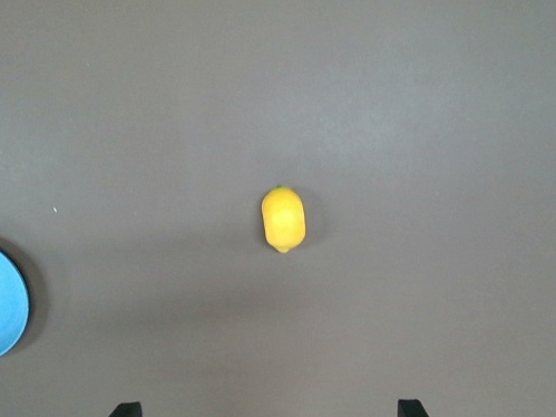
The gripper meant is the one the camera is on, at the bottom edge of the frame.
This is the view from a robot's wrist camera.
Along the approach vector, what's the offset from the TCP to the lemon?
Approximately 42.5 centimeters.
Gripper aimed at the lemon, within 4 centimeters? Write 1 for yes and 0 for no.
0
